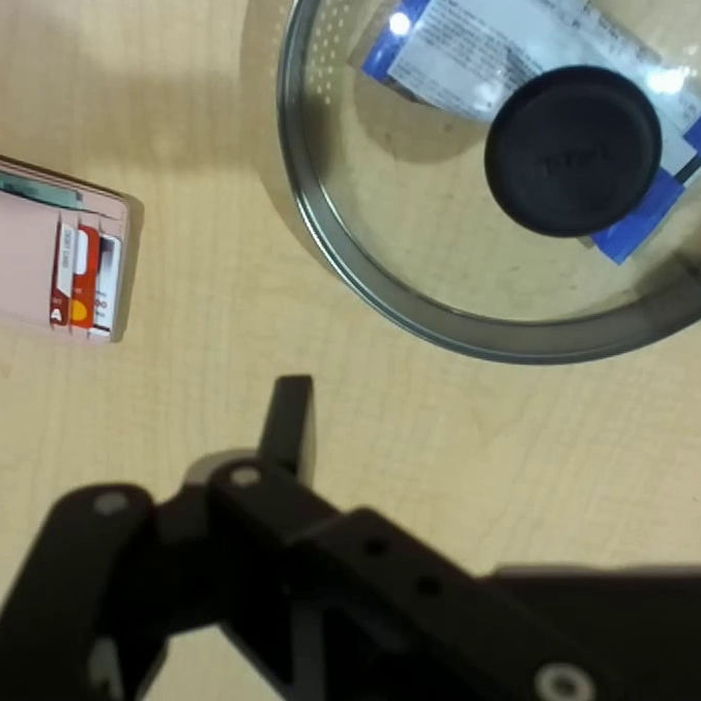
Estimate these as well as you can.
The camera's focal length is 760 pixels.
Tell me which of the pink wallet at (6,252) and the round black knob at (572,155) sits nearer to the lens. The round black knob.
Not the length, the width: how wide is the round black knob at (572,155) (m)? 0.053 m.
